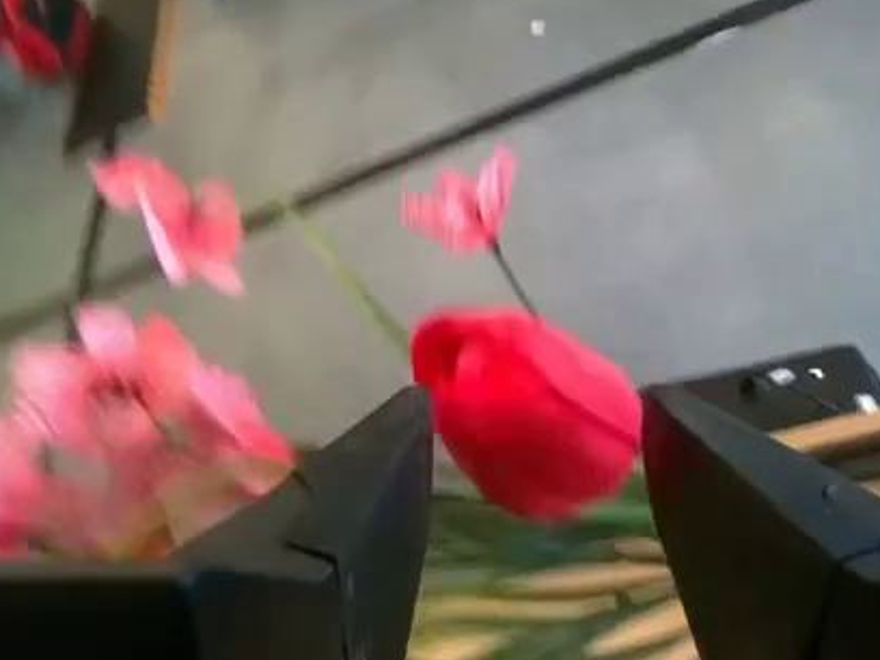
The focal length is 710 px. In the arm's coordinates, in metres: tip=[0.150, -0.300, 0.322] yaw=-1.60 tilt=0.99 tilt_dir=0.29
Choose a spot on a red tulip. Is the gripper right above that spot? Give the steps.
Red tulip: at (527, 408)
Spot straight below the gripper: (561, 439)
Error right in the picture ~ -0.004 m
Error up in the picture ~ 0.005 m
Picture right, in the arm's axes = (cos(yaw), sin(yaw)) = (cos(-1.60), sin(-1.60)) = (-0.029, -1.000)
Picture up, in the arm's axes = (-sin(yaw), cos(yaw)) = (1.000, -0.029)
Move = error right * picture right + error up * picture up = -0.004 * (-0.029, -1.000) + 0.005 * (1.000, -0.029) = (0.005, 0.004) m
Goal = tip + move = (0.150, -0.300) + (0.005, 0.004) = (0.155, -0.296) m
Length of the move = sqrt(0.005**2 + 0.004**2) = 0.006 m
Lined up (within 0.02 m)? 0.006 < 0.02, so yes
